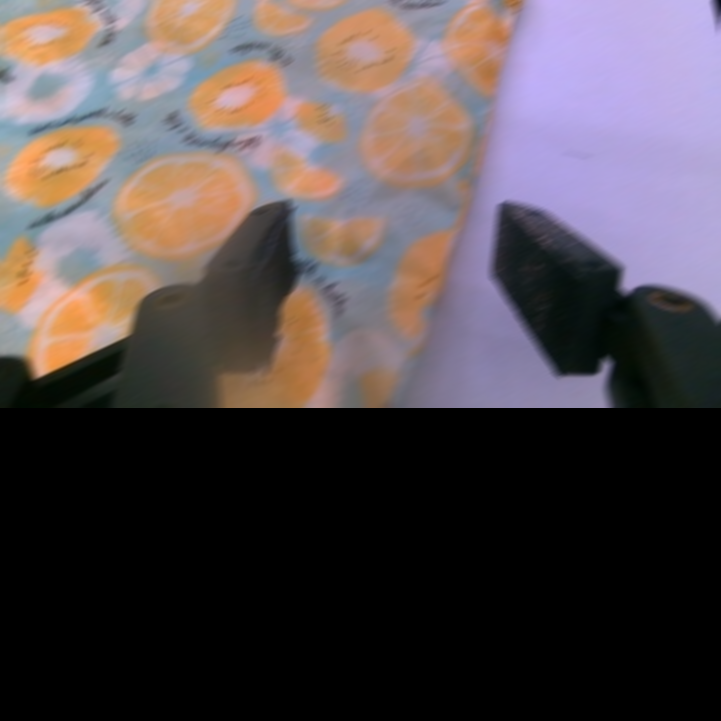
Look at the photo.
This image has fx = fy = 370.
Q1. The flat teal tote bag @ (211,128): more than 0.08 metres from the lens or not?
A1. Yes

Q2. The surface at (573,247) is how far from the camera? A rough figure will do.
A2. 0.07 metres

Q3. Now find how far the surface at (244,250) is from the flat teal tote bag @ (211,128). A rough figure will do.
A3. 0.11 metres

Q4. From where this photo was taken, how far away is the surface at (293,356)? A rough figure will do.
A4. 0.12 metres

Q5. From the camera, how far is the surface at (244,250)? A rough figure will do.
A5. 0.08 metres

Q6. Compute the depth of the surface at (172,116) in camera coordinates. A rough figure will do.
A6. 0.17 metres

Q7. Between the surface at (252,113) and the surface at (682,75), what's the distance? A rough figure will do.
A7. 0.21 metres

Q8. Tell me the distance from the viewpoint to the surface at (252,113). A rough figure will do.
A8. 0.17 metres

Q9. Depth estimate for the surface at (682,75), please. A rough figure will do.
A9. 0.18 metres

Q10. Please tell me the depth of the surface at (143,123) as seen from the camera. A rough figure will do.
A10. 0.17 metres

